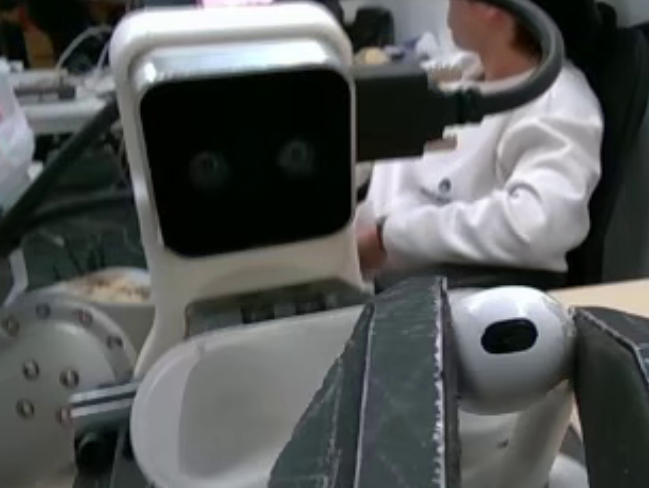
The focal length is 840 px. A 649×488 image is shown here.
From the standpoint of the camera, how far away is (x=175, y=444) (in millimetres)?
130

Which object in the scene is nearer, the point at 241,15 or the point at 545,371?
the point at 545,371

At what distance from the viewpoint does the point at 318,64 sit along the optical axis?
0.153m

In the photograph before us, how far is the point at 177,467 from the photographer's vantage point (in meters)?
0.127

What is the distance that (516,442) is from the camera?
10.3 cm

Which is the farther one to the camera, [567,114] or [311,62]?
[567,114]

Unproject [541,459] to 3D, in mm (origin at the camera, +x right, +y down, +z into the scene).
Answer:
(27, 27, 103)

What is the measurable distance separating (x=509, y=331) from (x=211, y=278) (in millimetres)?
81

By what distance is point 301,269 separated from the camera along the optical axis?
164 millimetres

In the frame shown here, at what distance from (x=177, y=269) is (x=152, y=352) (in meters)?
0.020

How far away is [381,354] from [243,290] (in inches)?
3.51

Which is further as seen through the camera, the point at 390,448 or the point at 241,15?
the point at 241,15

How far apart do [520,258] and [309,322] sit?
2.934 ft

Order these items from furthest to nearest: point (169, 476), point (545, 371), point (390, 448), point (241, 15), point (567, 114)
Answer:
point (567, 114) → point (241, 15) → point (169, 476) → point (545, 371) → point (390, 448)

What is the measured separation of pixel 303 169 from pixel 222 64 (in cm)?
2.4

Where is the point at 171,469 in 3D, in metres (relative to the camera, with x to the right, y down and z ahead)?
(-0.022, 0.033, 0.127)

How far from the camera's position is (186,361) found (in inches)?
5.60

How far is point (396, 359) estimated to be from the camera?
0.075m

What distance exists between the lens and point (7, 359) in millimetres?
251

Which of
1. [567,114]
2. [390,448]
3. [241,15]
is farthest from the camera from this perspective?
[567,114]

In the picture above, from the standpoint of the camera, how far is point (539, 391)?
0.304ft

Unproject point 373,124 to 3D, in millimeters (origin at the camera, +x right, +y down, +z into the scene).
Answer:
(11, -25, 180)
